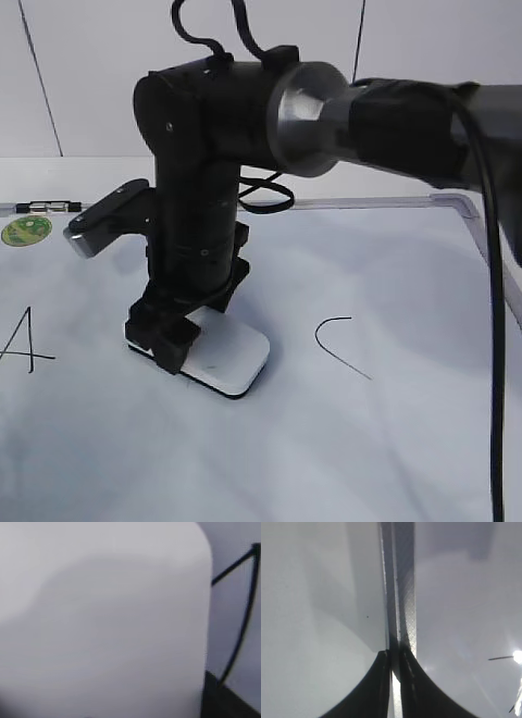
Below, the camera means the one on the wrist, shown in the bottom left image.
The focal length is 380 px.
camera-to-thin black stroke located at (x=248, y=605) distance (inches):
4.9
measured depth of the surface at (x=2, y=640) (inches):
3.8
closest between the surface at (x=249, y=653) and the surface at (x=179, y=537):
surface at (x=179, y=537)
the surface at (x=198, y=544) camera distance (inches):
3.9
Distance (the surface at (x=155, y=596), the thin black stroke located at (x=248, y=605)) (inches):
1.5
